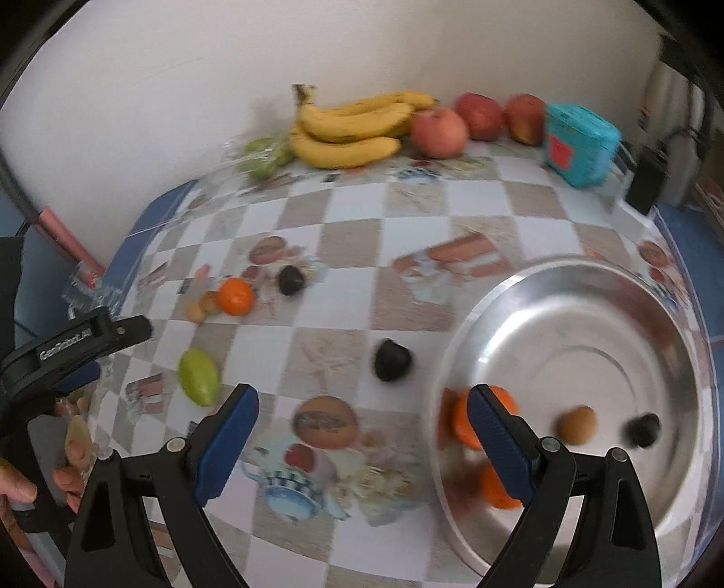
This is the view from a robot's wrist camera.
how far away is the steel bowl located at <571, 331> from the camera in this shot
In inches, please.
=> 6.7 inches
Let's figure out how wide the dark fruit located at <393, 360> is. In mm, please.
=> 26 millimeters
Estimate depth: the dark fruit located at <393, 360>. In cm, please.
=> 18.1 centimeters
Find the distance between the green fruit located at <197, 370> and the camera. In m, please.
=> 0.206 meters
